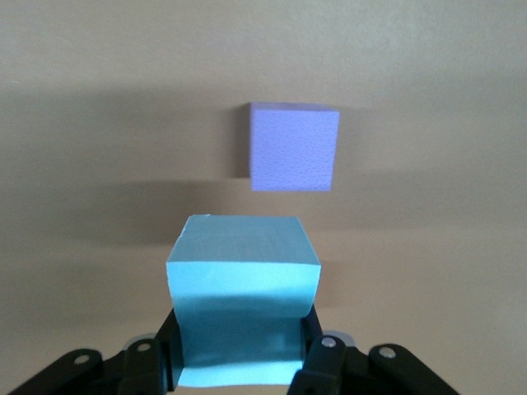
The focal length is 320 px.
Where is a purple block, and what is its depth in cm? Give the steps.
Pixel: (293, 146)
Edges: (250, 146), (335, 148)
Span in the image = sqrt((335 - 250)^2 + (148 - 146)^2) = 85 px
Real span: about 5.9 cm
Distance from the camera = focal length * real span / span in the image = 320 * 5.9 / 85 = 22.2 cm
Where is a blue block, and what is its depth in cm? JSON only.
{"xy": [243, 308], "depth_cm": 12.8}
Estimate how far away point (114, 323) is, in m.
0.346
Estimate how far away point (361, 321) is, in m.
0.374
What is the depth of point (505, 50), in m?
0.264
